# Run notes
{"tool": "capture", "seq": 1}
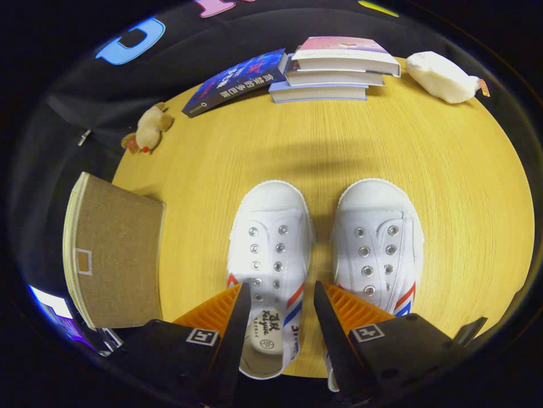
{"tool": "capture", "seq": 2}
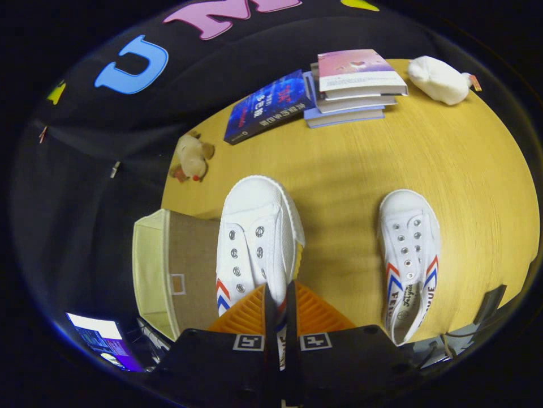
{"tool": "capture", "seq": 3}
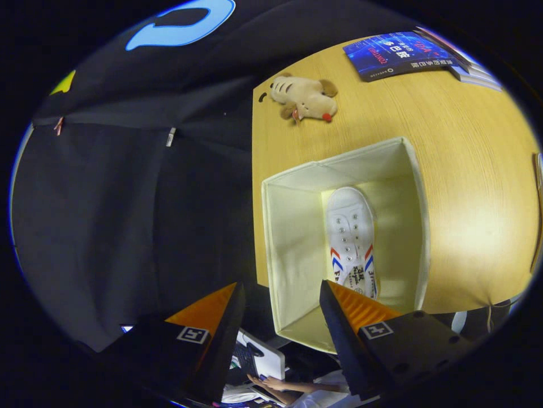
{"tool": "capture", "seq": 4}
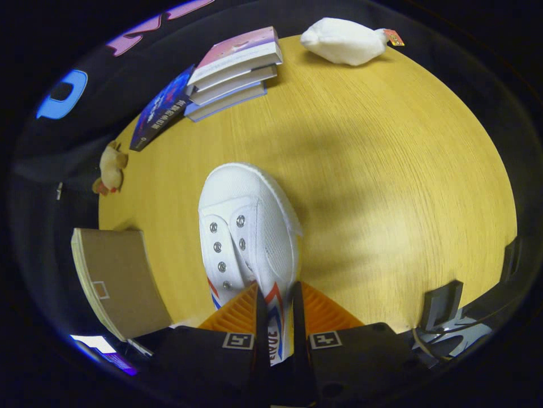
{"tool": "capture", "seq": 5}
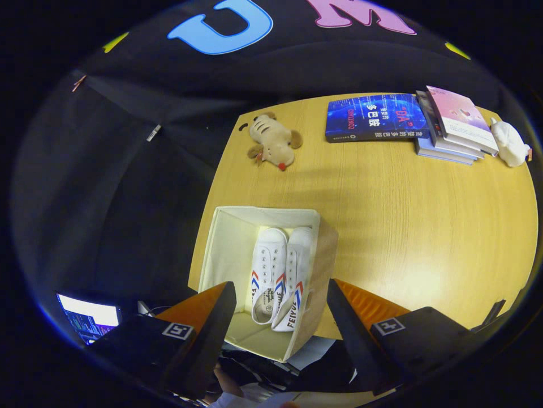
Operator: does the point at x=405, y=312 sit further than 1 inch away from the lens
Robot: Yes
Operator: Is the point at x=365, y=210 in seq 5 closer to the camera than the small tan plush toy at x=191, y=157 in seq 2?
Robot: Yes
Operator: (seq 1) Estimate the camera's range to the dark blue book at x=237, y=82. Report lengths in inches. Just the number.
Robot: 11.0
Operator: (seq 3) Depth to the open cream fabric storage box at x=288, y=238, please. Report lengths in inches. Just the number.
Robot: 10.9
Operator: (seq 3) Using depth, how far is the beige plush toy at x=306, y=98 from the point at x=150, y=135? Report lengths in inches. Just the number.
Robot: 33.2
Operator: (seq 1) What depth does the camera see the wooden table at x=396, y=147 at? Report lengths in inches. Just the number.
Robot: 7.4
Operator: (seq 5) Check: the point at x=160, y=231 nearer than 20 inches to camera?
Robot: No
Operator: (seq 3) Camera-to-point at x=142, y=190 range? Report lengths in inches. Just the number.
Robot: 29.0
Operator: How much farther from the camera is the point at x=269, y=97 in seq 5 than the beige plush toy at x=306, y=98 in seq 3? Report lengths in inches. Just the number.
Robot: 14.3
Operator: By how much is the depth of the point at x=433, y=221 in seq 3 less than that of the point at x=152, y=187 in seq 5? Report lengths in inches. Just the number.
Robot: 24.9
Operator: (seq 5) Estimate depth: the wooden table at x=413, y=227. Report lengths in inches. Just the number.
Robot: 11.8
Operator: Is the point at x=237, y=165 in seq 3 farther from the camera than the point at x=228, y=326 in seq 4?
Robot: Yes
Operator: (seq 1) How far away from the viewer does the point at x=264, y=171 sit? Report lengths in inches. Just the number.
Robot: 9.9
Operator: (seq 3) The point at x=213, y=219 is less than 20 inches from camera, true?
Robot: No
